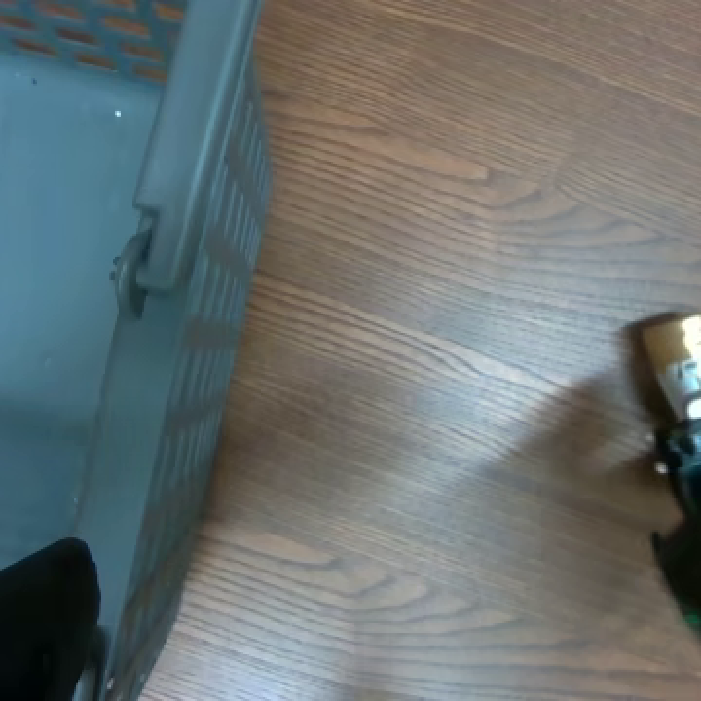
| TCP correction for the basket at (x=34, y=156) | Left: 0.25 m / up: 0.01 m. |
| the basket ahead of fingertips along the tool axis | 0.35 m. |
